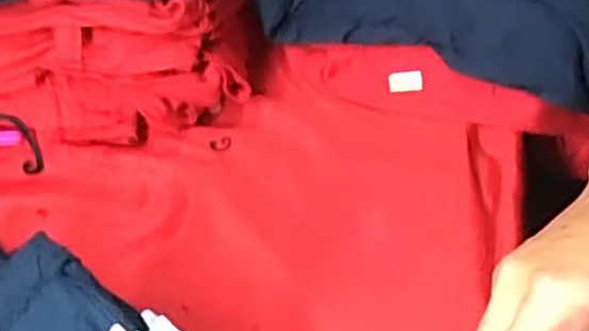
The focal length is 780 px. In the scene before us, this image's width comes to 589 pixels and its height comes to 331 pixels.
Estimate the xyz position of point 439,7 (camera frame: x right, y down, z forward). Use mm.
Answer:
(94, -101, 494)

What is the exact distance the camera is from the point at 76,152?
0.52m

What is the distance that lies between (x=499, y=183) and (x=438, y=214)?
0.142 feet

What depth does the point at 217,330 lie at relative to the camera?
17.20 inches

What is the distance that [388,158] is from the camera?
19.56 inches

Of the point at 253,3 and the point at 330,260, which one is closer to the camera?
the point at 330,260

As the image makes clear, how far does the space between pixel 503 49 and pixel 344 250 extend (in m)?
0.16

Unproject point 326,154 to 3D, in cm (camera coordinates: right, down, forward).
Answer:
(2.1, -0.7, 50.0)

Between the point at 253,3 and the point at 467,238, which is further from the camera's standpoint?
the point at 253,3

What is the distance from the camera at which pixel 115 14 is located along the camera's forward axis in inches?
18.19

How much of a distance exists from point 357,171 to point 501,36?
0.12 metres

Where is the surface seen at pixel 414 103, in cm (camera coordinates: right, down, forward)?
(8.1, -4.2, 51.9)

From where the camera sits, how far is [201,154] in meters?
0.50

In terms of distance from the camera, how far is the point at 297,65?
1.782 ft

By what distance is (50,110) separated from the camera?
0.51m

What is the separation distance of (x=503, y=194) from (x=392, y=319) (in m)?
0.10

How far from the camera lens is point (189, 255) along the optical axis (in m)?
0.47

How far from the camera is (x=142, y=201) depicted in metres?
0.49

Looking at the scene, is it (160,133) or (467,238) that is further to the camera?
(160,133)

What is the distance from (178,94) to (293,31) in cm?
10.2

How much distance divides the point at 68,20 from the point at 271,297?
0.20m
